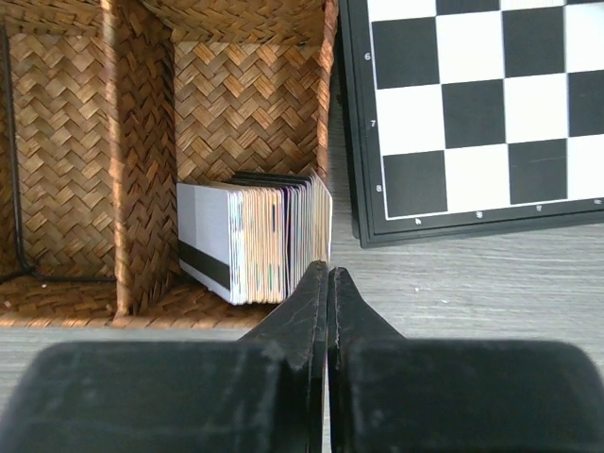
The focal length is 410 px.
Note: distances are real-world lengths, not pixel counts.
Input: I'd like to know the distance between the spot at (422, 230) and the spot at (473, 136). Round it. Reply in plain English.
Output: The distance of the spot at (422, 230) from the spot at (473, 136) is about 6 cm.
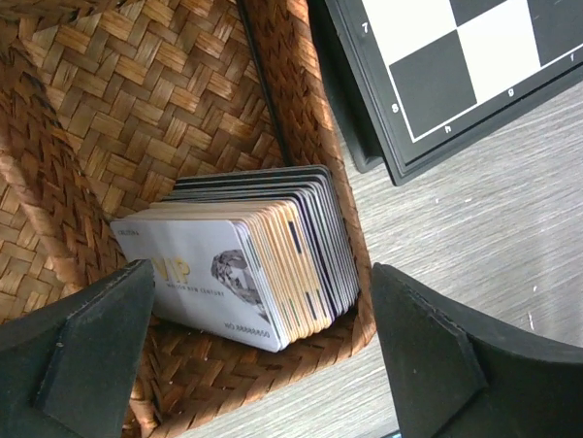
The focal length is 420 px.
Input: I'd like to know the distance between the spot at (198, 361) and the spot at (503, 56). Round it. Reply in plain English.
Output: The distance of the spot at (198, 361) from the spot at (503, 56) is about 19 cm.
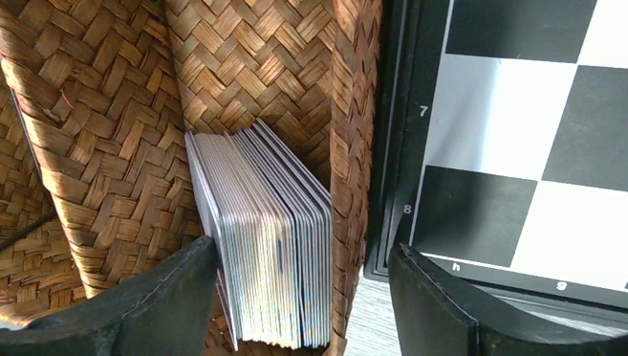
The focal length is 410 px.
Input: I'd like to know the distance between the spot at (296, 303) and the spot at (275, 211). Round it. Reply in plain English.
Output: The distance of the spot at (296, 303) from the spot at (275, 211) is about 3 cm.
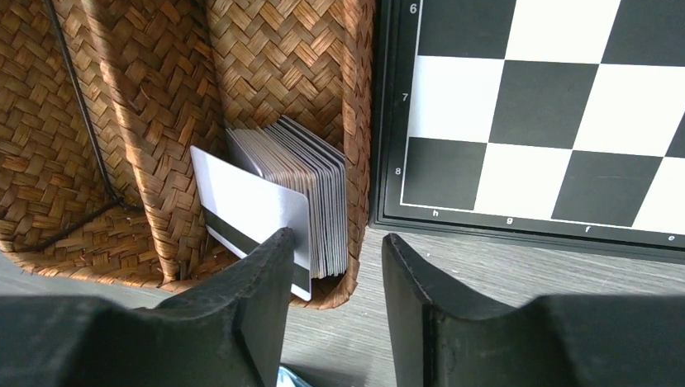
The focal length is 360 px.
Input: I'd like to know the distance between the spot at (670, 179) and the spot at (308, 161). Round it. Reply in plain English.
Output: The distance of the spot at (670, 179) from the spot at (308, 161) is about 16 cm.
